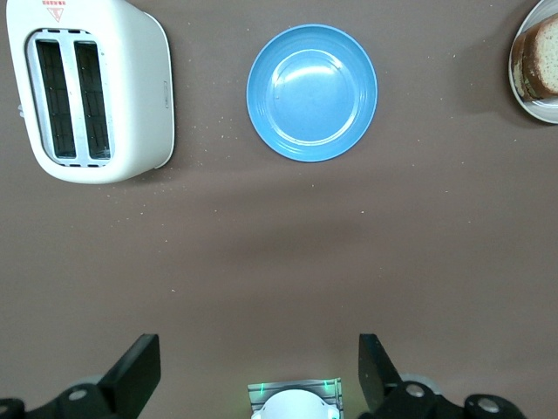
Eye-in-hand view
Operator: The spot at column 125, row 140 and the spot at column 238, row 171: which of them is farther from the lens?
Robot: spot at column 238, row 171
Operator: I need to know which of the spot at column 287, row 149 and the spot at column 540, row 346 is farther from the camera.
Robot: spot at column 540, row 346
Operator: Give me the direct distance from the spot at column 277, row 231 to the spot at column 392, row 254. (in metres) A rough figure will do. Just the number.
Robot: 0.21
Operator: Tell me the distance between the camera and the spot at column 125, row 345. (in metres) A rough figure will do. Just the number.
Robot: 0.68
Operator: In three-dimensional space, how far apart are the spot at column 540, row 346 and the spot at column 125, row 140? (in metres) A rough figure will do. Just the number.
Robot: 0.83
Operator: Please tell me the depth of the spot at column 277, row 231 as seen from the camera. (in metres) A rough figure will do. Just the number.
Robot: 0.60
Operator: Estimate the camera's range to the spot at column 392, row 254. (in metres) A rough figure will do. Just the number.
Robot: 0.62
